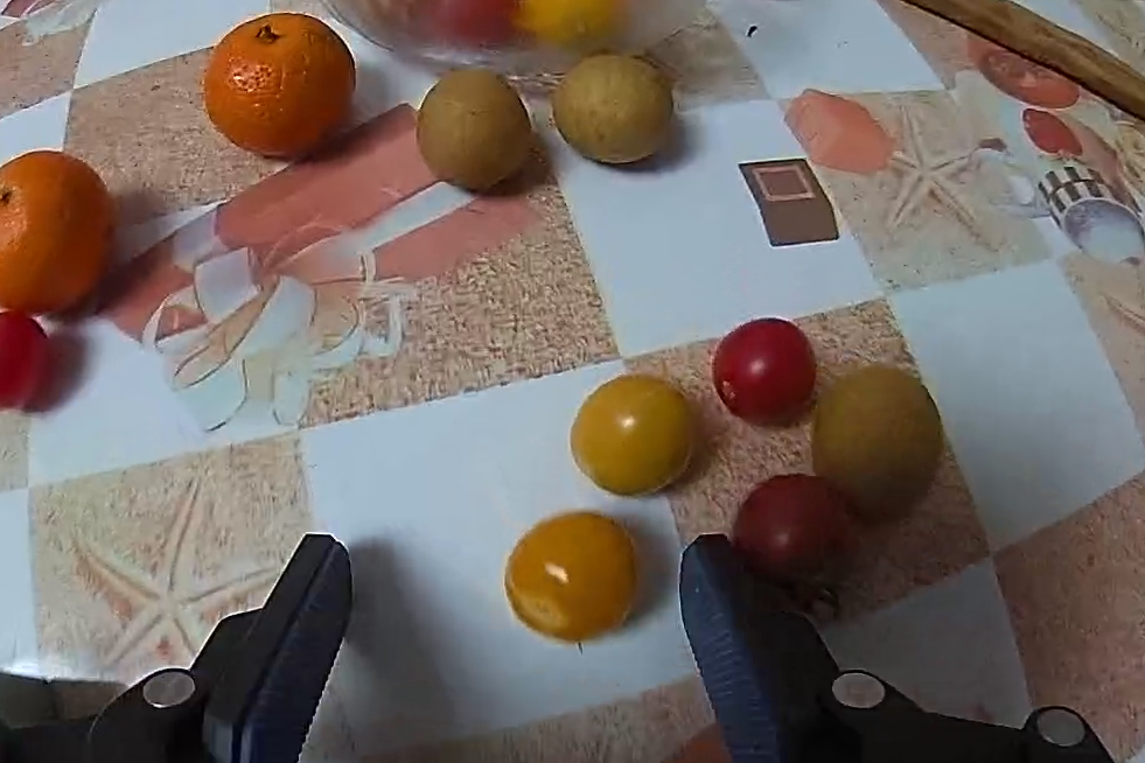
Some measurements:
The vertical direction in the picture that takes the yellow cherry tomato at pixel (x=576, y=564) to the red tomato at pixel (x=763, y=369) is up.
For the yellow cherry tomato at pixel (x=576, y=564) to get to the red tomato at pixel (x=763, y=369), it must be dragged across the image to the right.
